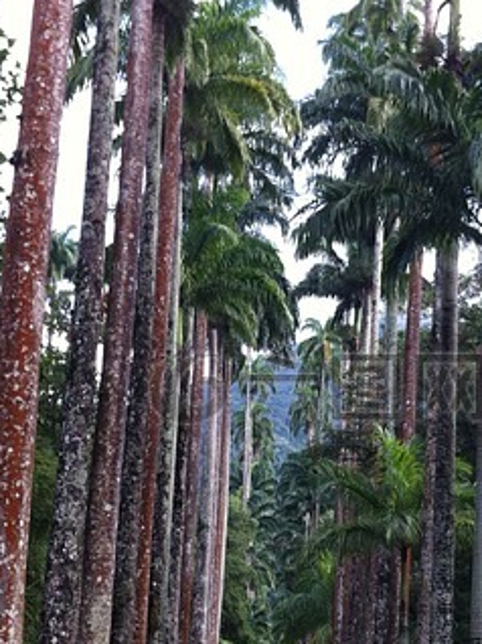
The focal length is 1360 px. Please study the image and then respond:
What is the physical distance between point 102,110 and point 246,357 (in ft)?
118

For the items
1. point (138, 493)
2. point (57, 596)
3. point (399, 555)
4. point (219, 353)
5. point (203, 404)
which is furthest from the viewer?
point (219, 353)

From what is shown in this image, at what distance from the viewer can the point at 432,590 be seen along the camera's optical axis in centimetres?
2323

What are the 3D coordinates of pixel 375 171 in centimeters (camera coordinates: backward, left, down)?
(-2299, -228, -255)

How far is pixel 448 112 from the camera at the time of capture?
21796mm

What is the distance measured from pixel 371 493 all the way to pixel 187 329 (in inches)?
483

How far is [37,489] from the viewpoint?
27762mm

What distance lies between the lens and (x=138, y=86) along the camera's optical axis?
21.5 m

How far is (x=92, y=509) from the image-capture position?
19173mm

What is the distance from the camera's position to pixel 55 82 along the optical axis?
14340 mm

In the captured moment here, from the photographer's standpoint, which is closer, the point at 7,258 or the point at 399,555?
the point at 7,258

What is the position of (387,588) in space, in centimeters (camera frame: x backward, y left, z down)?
(-2978, -326, 592)

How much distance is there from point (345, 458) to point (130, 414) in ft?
52.2

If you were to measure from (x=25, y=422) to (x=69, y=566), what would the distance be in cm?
396

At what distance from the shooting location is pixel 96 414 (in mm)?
18511

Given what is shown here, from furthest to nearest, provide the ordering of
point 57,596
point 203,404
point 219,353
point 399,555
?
point 219,353 > point 203,404 > point 399,555 > point 57,596

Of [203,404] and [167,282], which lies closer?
[167,282]

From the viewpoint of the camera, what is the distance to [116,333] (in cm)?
1987

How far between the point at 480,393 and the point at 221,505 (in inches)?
1259

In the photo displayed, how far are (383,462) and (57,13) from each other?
53.3ft

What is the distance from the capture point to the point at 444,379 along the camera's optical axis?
23.1m

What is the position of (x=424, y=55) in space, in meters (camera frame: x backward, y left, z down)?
(-28.48, -3.84, -5.56)

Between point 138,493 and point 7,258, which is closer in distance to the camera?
point 7,258
